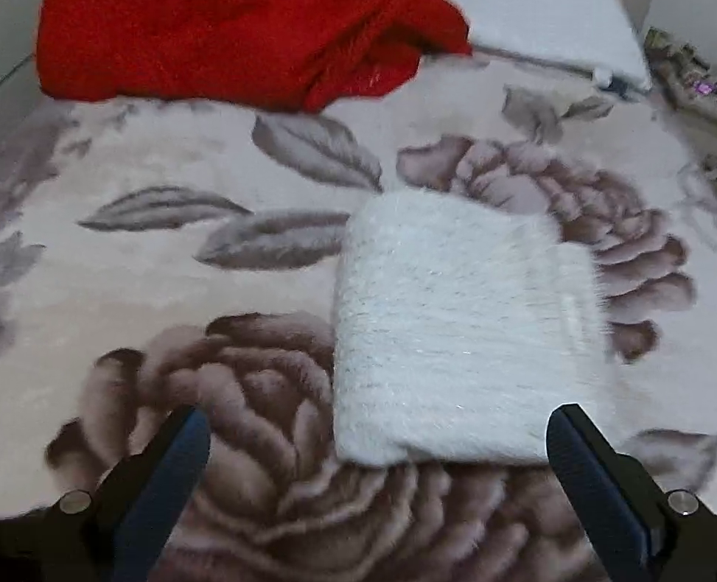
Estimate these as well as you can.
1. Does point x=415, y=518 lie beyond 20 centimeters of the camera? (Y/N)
Y
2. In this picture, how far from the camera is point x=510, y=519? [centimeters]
35
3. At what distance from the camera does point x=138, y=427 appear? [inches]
15
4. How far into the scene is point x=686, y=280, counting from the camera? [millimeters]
544
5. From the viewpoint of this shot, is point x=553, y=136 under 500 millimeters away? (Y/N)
N
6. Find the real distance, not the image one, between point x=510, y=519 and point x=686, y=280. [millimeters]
459
